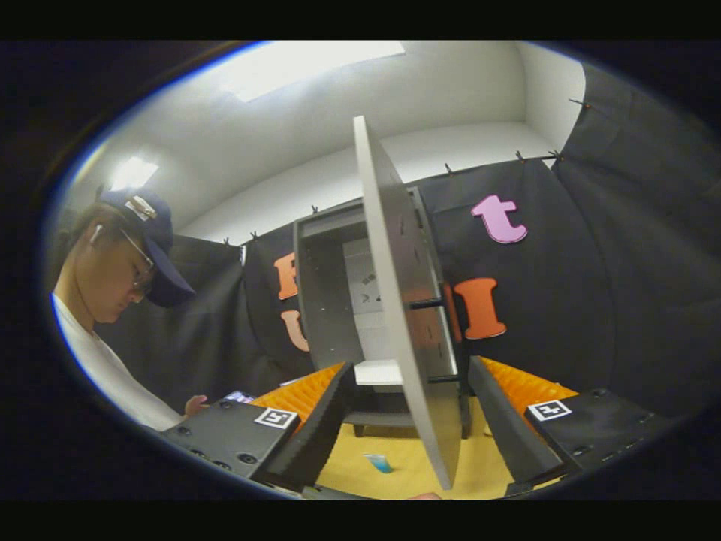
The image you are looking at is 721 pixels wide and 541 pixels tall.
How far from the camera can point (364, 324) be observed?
97.0 centimetres

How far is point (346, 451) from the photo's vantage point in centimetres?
57.9

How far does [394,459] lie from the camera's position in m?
0.509

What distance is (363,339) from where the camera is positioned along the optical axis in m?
0.965

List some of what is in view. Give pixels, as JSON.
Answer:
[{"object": "yellow tabletop", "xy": [372, 469]}, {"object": "open cabinet door", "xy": [405, 300]}]

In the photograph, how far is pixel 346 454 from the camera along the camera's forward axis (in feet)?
1.841
